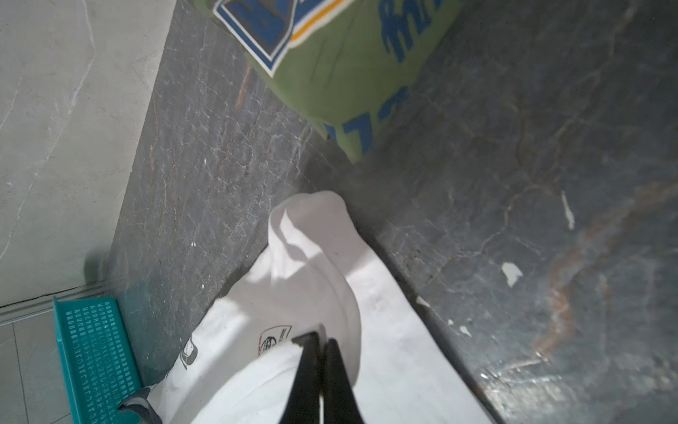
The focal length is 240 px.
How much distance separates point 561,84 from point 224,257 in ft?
0.957

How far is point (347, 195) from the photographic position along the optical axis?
0.553 feet

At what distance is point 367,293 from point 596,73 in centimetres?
14.3

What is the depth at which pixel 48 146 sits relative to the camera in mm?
346

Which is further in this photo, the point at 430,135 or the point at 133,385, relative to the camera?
the point at 133,385

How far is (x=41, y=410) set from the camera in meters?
0.557

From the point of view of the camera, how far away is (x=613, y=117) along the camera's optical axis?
97mm

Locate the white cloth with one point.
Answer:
[314,256]

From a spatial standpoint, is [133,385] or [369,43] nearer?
[369,43]

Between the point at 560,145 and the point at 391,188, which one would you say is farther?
the point at 391,188

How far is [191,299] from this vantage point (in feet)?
1.077

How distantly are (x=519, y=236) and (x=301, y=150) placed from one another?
145 mm

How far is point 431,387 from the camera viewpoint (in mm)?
144

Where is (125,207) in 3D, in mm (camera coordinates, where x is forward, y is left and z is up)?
(461, 424, 8)

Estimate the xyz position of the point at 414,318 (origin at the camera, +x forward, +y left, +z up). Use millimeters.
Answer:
(147, -45, -59)

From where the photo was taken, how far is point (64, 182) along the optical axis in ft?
1.325

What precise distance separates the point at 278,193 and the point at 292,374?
127 mm

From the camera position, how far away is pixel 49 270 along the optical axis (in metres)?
0.567
